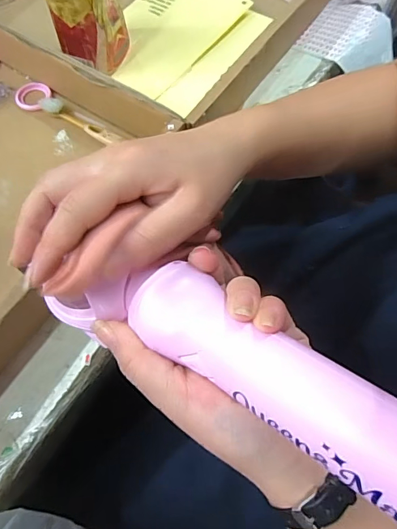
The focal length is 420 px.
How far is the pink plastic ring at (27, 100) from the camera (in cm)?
45.1
